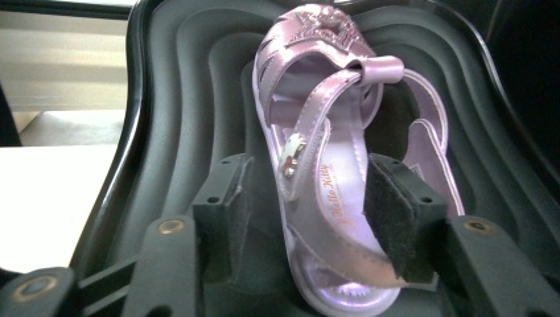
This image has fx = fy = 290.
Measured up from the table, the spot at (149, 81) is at 0.165 meters.
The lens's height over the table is 0.231 meters.
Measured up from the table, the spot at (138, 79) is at 0.167 meters.
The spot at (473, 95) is 0.167 meters above the table.
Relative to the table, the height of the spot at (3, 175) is 0.000 meters.
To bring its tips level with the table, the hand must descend 0.163 meters.
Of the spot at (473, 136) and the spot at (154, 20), the spot at (154, 20) is higher.
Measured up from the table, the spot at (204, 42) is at 0.183 meters.
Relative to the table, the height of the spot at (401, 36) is 0.194 meters.
